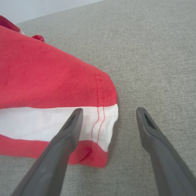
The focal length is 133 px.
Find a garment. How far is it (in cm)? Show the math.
Pixel: (7, 79)
Edge pixels: (16, 156), (33, 36)
Apparent size = √((33 − 16)² + (156 − 36)²) = 121 px
Actual size ≈ 12.3 cm
Distance = focal length × actual size ÷ apparent size = 133 × 12.3 ÷ 121 = 13.5 cm
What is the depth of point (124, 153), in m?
0.114
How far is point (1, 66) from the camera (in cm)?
12.4
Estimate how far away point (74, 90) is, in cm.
12.1
